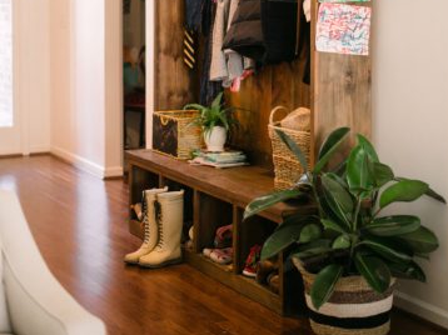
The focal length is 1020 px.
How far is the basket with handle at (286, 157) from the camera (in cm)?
463.1
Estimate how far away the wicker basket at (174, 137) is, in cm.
562.5
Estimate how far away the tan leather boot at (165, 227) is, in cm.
519.1
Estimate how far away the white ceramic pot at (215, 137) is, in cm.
544.5
